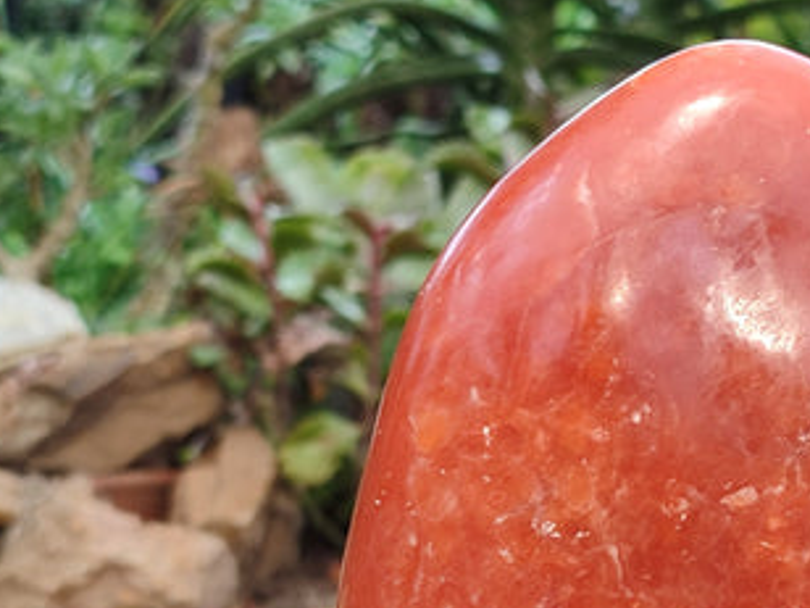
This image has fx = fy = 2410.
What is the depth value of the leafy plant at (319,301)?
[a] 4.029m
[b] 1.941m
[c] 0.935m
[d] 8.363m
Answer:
[b]
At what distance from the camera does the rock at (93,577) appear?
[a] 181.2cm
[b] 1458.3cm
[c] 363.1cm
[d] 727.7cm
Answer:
[a]
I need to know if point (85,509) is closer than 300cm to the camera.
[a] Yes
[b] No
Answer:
[a]
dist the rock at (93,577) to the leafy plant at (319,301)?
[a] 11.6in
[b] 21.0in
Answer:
[a]
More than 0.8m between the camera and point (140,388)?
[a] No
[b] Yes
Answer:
[b]
